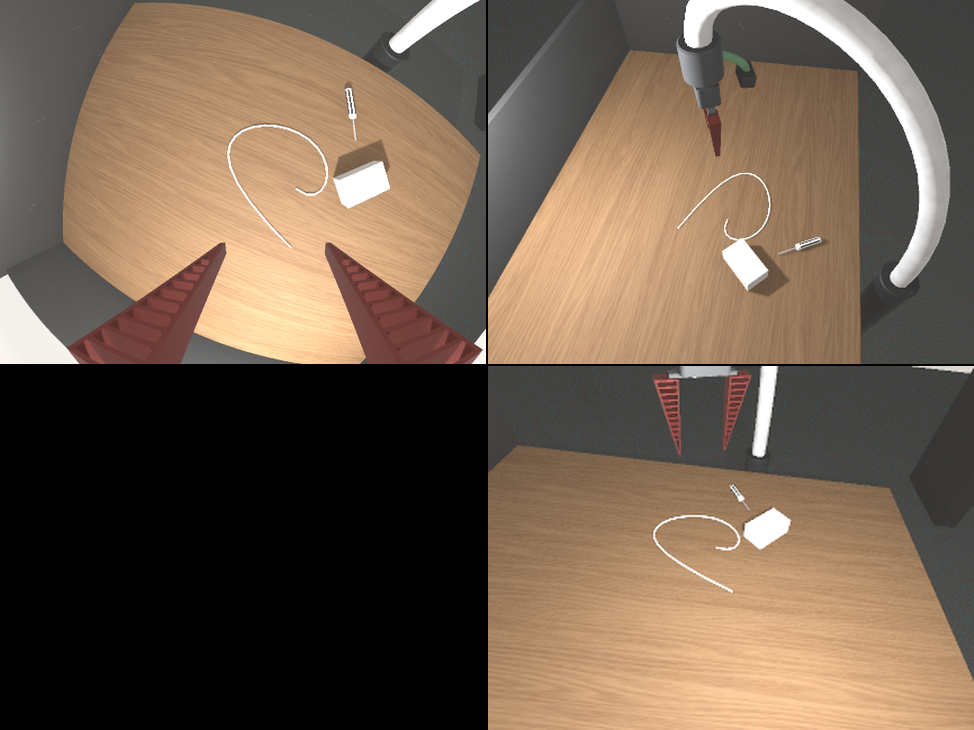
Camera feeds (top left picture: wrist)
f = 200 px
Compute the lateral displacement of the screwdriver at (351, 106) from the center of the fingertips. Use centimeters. 15.9 cm to the right
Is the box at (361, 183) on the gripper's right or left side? right
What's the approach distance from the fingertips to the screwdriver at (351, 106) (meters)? about 0.264 m
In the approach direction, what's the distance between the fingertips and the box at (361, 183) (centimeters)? about 23.4 cm
